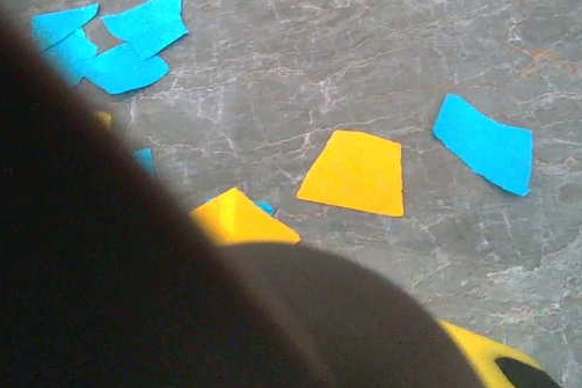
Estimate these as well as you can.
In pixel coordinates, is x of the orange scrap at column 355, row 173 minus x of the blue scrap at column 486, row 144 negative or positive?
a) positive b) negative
b)
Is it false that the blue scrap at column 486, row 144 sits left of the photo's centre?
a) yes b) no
a)
